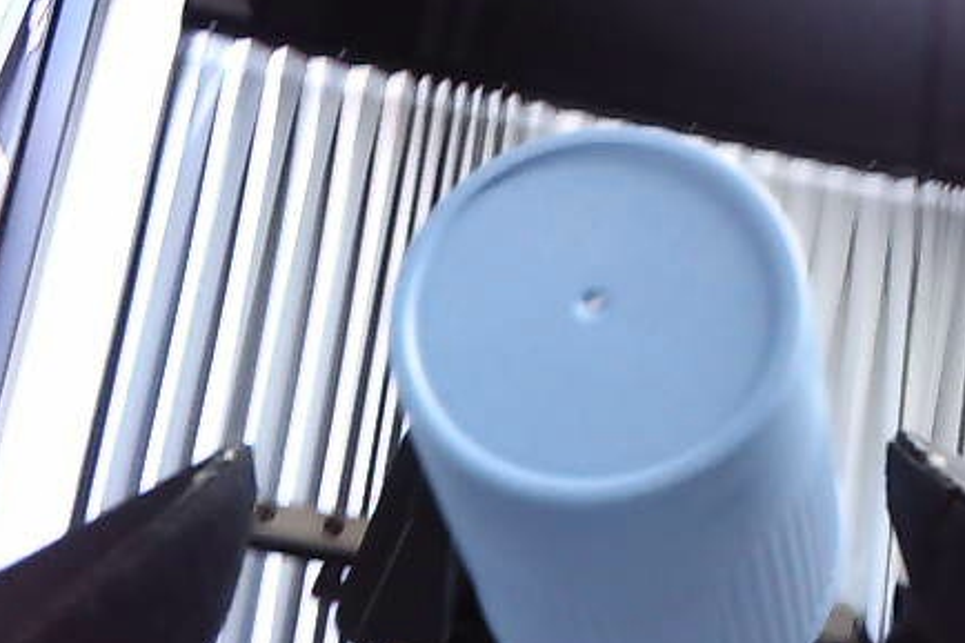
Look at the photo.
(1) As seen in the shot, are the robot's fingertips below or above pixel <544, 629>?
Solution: Above
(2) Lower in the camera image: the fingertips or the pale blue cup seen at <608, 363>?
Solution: The fingertips
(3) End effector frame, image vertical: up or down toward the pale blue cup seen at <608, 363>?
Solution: Up
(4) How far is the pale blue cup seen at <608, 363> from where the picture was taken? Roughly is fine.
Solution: Approx. 5 inches
